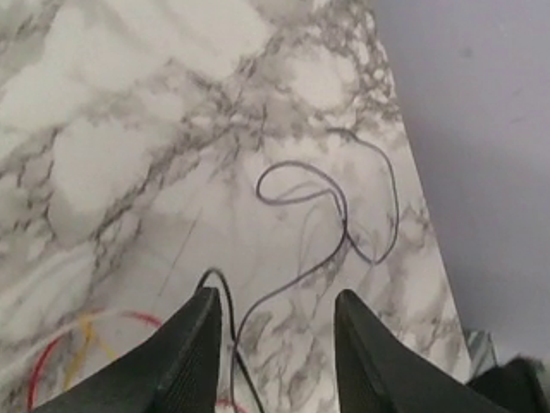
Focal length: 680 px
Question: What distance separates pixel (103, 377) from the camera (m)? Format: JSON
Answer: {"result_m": 0.094}

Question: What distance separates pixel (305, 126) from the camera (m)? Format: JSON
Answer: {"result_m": 0.500}

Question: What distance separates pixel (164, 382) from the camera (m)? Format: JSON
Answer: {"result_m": 0.090}

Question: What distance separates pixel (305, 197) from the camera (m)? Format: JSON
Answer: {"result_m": 0.473}

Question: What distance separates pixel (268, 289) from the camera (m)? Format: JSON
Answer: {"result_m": 0.429}

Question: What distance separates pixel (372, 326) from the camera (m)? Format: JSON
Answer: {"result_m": 0.118}

